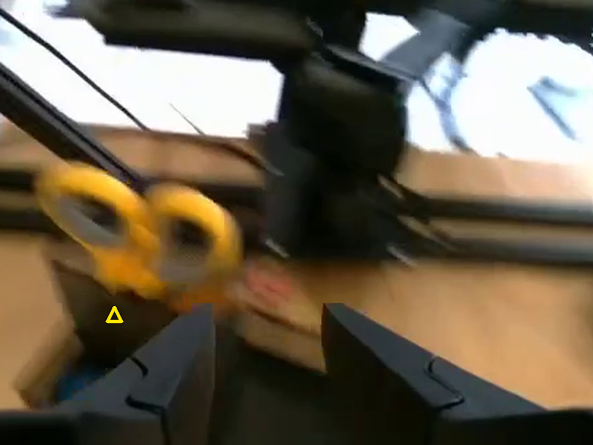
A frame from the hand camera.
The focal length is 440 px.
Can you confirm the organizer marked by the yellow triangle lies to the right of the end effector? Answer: no
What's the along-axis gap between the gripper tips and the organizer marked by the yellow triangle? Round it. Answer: 13 centimetres
